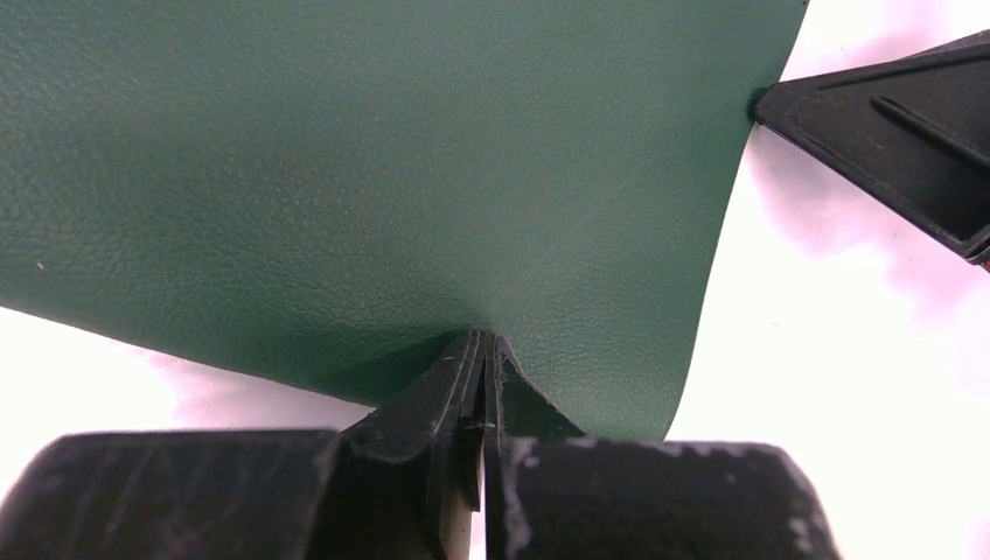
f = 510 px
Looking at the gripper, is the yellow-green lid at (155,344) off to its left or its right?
I can't spot any yellow-green lid.
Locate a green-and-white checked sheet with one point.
There isn't a green-and-white checked sheet in this view.
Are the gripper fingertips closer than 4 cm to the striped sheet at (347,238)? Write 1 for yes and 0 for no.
I can't tell, because I don't see any striped sheet.
